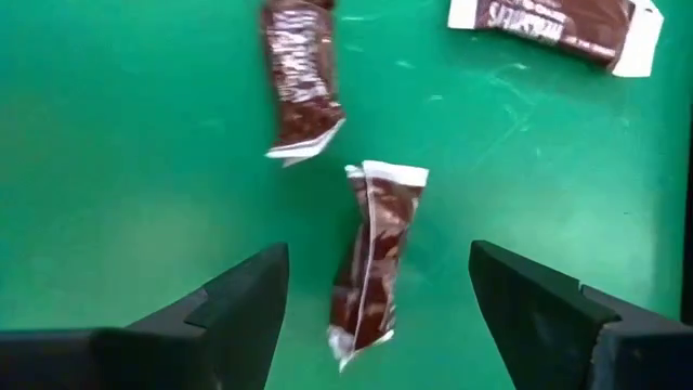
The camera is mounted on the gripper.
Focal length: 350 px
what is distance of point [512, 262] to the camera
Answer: 3.5 in
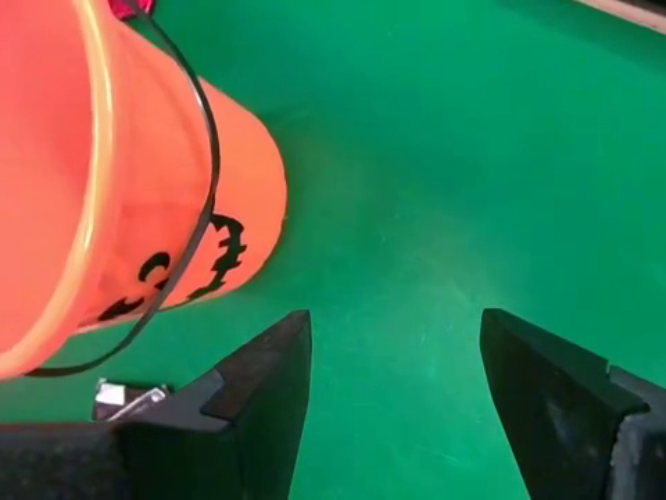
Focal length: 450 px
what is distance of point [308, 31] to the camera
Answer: 10.5 in
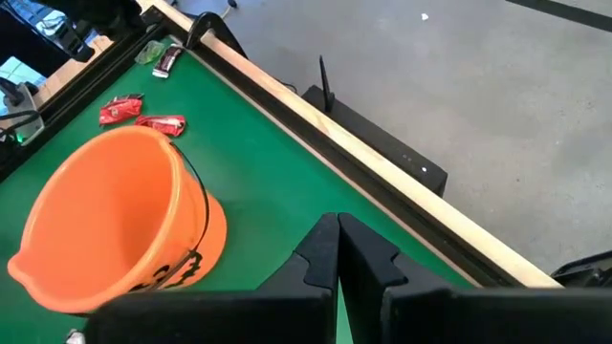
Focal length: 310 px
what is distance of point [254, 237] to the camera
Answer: 14.2 in
